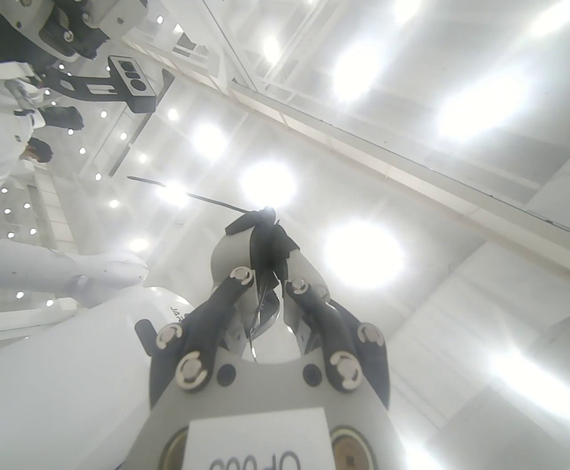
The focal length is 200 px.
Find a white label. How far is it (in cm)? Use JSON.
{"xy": [294, 439], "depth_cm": 4.8}
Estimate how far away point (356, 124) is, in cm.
438.6
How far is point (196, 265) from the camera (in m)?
4.499
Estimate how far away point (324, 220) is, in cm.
494.2
